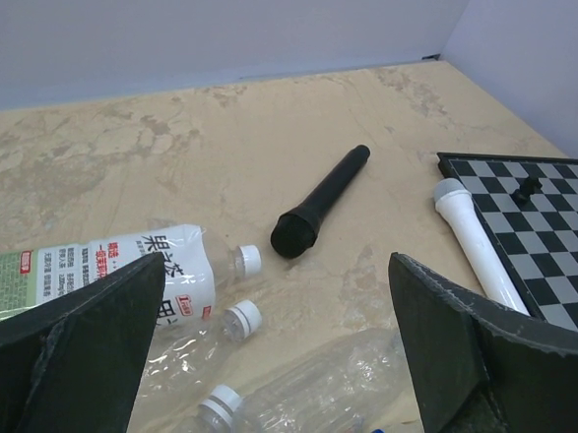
How far forward is the white cap at column 241, row 319, measured from the fingertips along where the gripper points?
3 in
How far forward of the tool tip is the black microphone at column 295, row 231, along the tool axis?
7 in
From fingertips to the white microphone at column 453, row 201, what's the distance?
17 in
Sideways, where's the white-and-green carton-like bottle at column 18, row 280 compared to the fingertips?
left: 8 in
Range to the white-and-green carton-like bottle at column 18, row 280?
11 in
